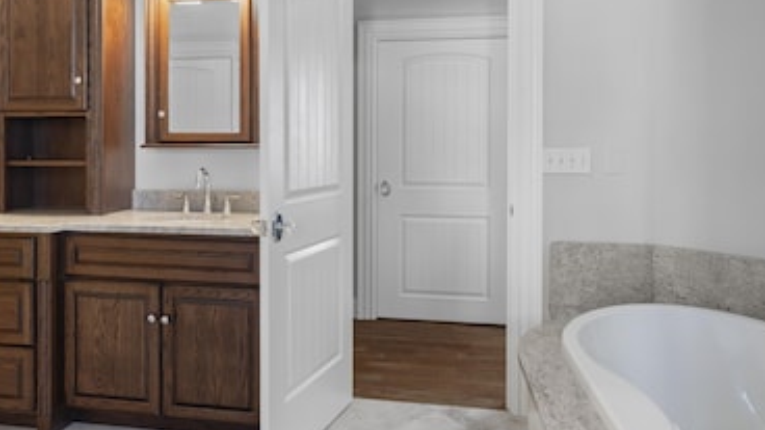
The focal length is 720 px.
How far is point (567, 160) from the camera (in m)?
2.967
